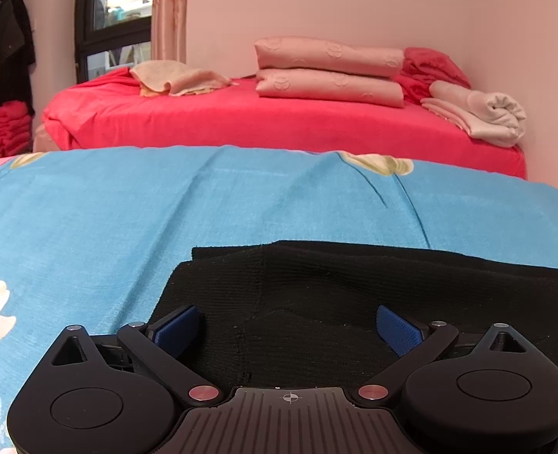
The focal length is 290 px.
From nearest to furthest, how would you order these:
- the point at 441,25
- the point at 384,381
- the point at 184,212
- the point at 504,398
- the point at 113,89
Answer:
the point at 504,398
the point at 384,381
the point at 184,212
the point at 113,89
the point at 441,25

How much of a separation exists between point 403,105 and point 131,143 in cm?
97.7

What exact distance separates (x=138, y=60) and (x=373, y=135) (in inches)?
67.93

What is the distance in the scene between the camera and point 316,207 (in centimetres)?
27.3

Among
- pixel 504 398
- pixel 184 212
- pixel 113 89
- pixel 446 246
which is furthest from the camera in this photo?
pixel 113 89

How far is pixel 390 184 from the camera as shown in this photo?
312 mm

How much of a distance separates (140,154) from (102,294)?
255 mm

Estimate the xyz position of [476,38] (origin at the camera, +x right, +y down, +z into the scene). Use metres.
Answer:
(1.023, -1.013, 0.995)

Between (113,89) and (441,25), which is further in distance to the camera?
(441,25)

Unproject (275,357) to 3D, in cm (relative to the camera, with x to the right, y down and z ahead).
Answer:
(-0.2, 6.0, 12.3)

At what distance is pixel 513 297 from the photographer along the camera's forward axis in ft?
0.45

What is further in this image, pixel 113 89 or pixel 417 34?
pixel 417 34

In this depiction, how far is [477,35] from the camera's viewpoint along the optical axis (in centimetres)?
98.6

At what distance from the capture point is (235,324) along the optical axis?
143 mm

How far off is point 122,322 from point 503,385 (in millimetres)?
200

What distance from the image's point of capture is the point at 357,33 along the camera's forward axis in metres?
1.18

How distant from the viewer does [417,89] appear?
1.08 metres

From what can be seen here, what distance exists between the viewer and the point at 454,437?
0.04 metres

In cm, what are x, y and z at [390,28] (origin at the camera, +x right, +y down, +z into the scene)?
(55.7, -102.5, 113.8)

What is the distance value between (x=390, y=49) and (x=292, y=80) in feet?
1.22

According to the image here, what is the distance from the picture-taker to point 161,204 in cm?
27.4

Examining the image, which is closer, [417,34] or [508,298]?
[508,298]

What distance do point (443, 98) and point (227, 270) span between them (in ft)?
3.86
